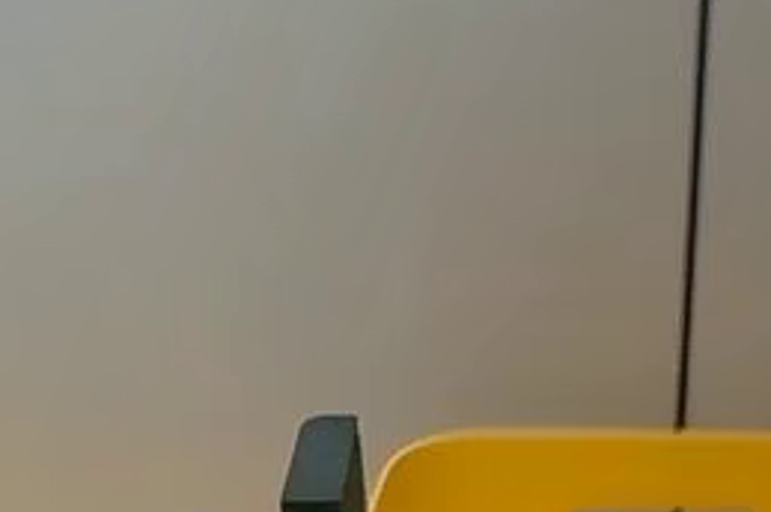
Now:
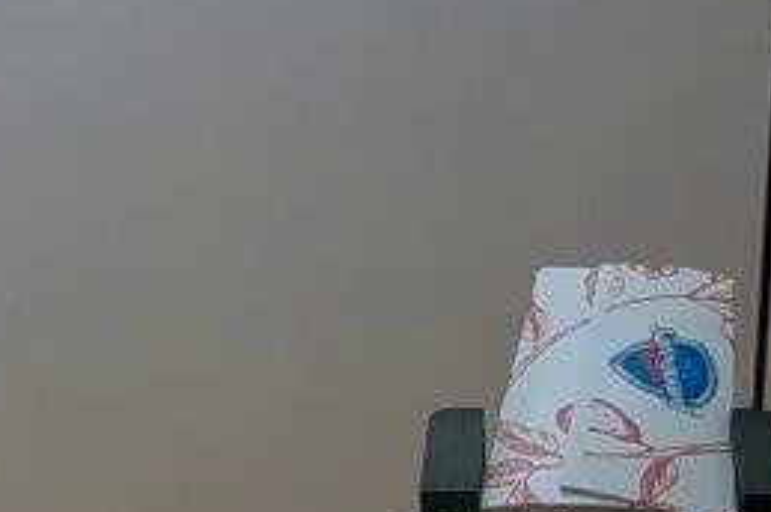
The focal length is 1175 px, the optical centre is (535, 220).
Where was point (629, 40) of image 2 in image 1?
out of view
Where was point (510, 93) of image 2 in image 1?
out of view
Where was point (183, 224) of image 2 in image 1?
out of view
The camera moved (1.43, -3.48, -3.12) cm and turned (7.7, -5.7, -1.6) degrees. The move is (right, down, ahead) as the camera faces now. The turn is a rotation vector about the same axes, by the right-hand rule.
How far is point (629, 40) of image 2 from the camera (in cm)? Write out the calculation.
Match in image 1: out of view, so can't triangulate
Estimated depth ~ 43.1 cm
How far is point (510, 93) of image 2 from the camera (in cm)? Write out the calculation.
Match in image 1: out of view, so can't triangulate
Estimated depth ~ 43.6 cm
